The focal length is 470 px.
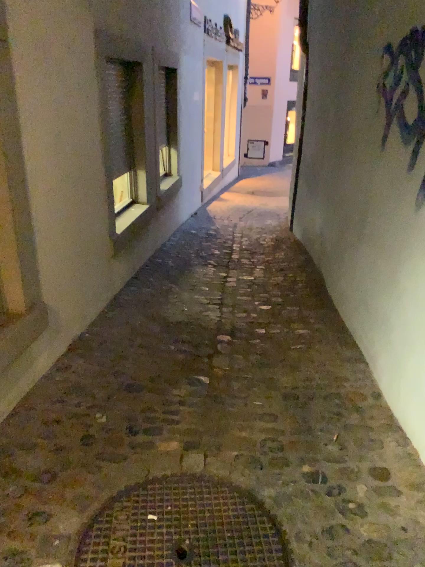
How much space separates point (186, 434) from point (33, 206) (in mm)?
1261

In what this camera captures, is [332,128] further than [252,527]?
Yes

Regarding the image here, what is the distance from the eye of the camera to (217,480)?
1822 mm

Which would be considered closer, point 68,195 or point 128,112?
point 68,195

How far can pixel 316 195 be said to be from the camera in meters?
4.56

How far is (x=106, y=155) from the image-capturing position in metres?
3.21

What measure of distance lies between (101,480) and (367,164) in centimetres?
233

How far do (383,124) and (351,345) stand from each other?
130 centimetres

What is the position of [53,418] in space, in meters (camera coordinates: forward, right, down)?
(2.10, -0.71, 0.63)

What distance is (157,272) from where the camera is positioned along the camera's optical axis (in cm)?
410

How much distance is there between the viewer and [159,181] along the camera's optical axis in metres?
4.70

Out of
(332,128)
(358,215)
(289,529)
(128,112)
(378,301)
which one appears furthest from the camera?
(332,128)

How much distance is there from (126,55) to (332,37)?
184 cm

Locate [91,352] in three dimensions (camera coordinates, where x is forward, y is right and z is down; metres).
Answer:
(2.68, -0.69, 0.43)

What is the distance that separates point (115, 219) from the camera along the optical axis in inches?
138

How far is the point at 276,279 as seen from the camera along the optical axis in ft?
13.2

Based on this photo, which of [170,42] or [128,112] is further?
[170,42]

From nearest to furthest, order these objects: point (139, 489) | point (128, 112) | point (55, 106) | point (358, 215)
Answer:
point (139, 489) → point (55, 106) → point (358, 215) → point (128, 112)

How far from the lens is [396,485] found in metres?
1.79

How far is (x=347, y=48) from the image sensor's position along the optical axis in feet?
11.6

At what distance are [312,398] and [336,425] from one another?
0.22m

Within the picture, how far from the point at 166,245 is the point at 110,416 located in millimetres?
2930

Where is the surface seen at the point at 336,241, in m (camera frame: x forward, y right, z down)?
(3.58, 0.96, -0.27)
